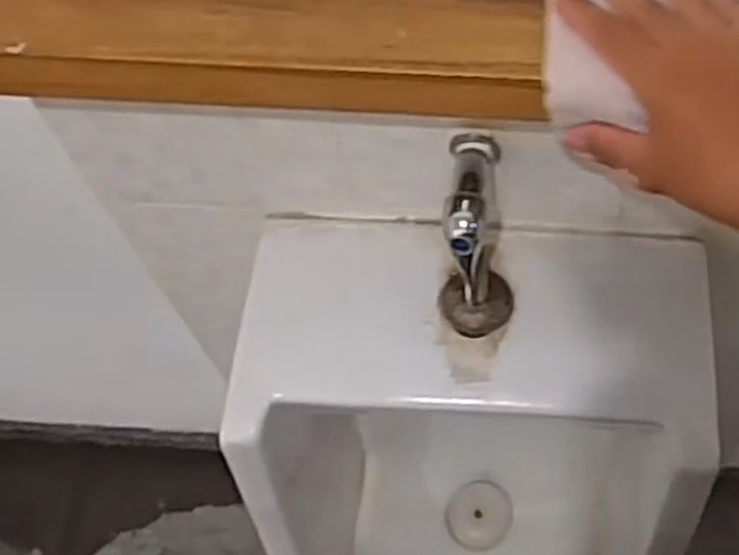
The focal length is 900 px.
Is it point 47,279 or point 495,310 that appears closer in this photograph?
point 495,310

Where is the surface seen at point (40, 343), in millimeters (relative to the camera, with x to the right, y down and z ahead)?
(-504, 97, 1506)

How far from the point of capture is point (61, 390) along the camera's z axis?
1546 millimetres

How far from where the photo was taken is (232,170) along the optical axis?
67.4cm

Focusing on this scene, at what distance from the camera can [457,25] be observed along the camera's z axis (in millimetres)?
501

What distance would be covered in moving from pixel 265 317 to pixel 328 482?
0.29 meters

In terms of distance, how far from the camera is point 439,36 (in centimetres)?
49.9

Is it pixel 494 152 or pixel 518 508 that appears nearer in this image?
pixel 494 152

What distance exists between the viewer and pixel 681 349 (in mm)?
618

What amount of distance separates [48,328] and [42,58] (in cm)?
103.9

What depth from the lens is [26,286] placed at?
1.46m

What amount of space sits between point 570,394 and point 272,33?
1.017ft

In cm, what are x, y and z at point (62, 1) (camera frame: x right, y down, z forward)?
(-17.6, -16.1, 53.9)

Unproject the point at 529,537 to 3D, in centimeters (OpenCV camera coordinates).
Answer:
(18.3, 29.2, 103.5)

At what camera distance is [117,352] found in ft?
5.04

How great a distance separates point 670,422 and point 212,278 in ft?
1.39

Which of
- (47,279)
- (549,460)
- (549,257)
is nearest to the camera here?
(549,257)

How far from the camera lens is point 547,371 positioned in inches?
24.57

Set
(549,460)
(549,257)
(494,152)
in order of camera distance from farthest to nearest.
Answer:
(549,460), (549,257), (494,152)

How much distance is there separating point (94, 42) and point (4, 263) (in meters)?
0.99

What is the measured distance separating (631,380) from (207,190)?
1.126 feet

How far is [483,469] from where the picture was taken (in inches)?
41.32

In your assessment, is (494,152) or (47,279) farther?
(47,279)
